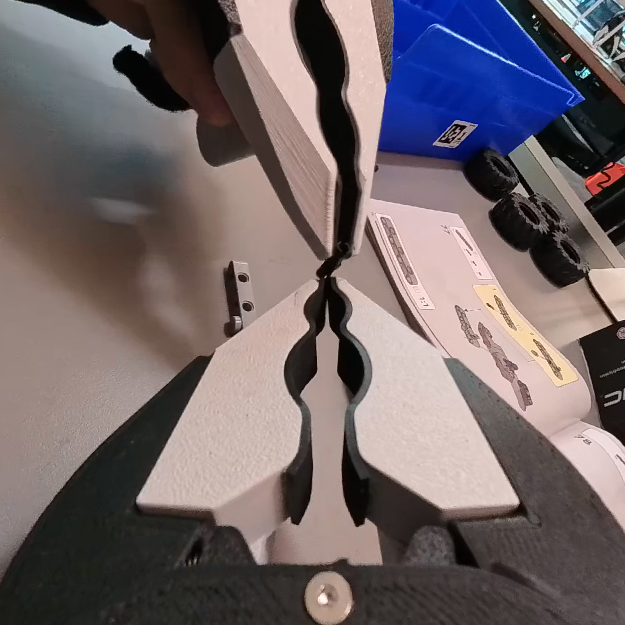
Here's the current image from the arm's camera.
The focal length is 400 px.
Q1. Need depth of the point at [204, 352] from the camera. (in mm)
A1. Roughly 175mm from the viewpoint.

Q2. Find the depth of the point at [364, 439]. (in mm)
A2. Estimated at 74mm.

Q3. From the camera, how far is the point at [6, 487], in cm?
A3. About 12cm.

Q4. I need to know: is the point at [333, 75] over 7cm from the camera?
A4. yes

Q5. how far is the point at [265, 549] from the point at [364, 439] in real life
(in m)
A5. Best guess: 0.10m.

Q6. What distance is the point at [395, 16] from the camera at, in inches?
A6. The point at [395, 16] sits about 18in away.

